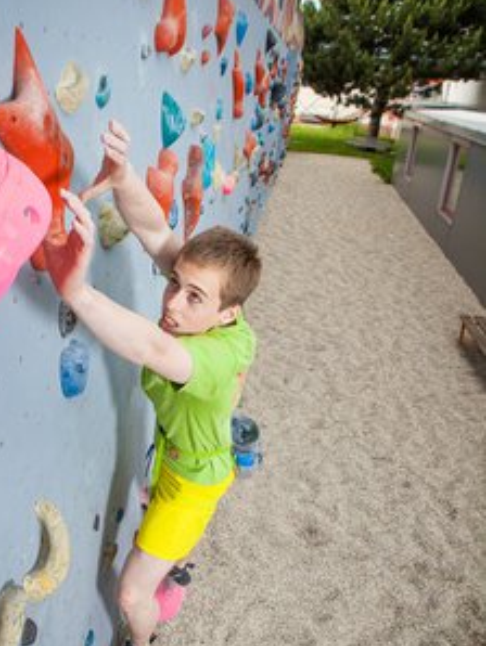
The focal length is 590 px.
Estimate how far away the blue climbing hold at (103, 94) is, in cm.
141.2
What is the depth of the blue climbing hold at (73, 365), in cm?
139.2
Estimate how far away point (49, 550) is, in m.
1.320
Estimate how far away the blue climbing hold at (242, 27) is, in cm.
341.9
